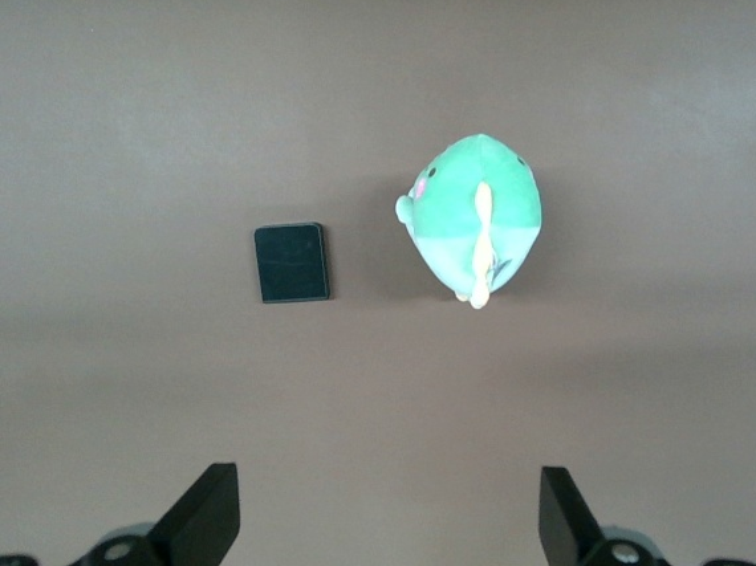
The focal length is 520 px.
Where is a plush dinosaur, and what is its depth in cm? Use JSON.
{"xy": [470, 211], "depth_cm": 37.5}
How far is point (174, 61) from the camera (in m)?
0.524
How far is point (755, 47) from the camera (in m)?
0.517
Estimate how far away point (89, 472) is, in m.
0.615
